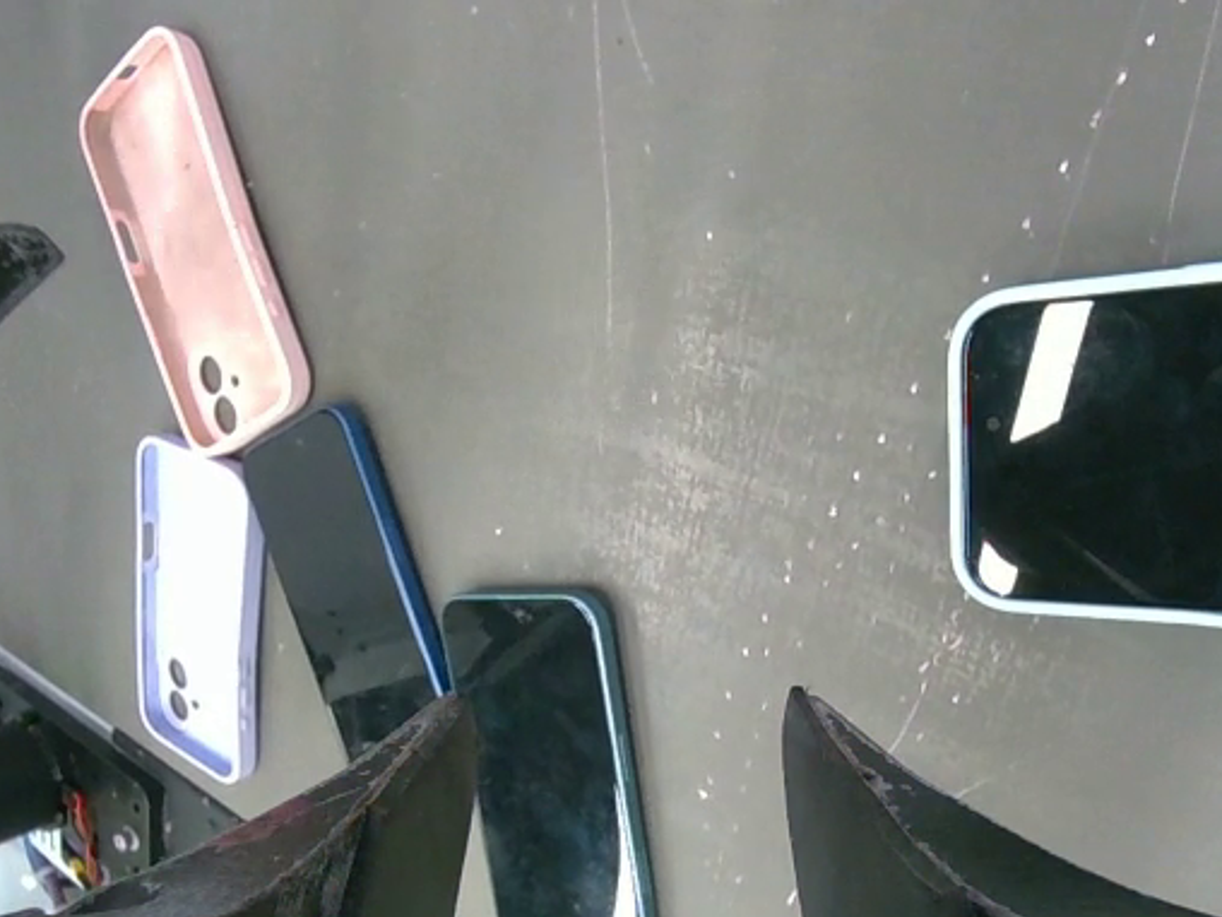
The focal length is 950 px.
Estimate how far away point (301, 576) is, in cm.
37.4
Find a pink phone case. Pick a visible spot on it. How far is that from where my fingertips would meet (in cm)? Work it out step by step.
Where the fingertips would meet: at (630, 714), depth ≈ 14.9 cm
Pink phone case: at (155, 131), depth ≈ 37.0 cm
Ahead = object depth - fingertip depth = 37.0 - 14.9 = 22.1 cm
Right of the fingertips ≈ -19.5 cm
Down from the fingertips ≈ -20.1 cm
Total distance = sqrt(ahead^2 + right^2 + down^2) = sqrt(22.1^2 + (-19.5)^2 + (-20.1)^2) = 35.7 cm
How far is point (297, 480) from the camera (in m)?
0.362
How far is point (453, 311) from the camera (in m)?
0.314
